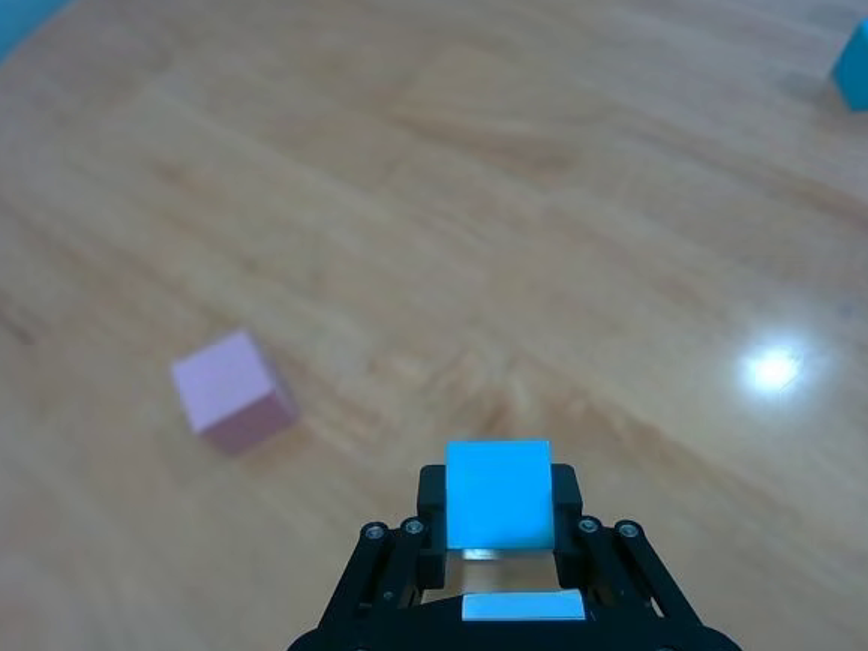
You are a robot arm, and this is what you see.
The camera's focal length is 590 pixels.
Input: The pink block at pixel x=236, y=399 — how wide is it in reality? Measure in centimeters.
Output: Around 3.2 cm
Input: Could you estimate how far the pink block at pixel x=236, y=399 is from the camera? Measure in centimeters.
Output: Around 20.3 cm
